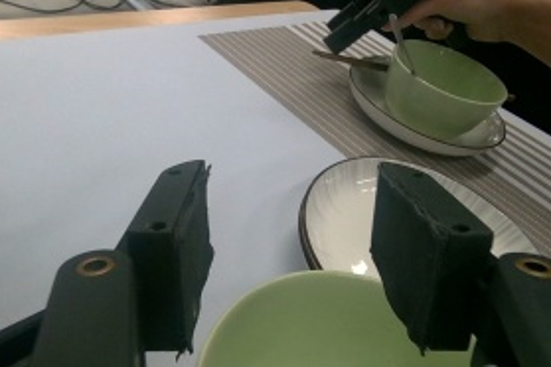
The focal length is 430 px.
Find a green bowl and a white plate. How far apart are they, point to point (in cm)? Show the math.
Green bowl: pixel (443, 99), depth ≈ 39.4 cm
White plate: pixel (338, 202), depth ≈ 32.0 cm
Offset in the image plane ≈ 14.5 cm
Depth offset = 39.4 - 32.0 = 7.4 cm
Total distance = √(offset in the image plane² + depth offset²) = √(14.5² + 7.4²) = 16.3 cm
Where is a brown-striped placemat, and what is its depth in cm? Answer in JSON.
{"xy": [548, 192], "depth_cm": 45.1}
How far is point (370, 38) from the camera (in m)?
0.651
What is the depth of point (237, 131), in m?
0.390
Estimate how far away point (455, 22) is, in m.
0.446
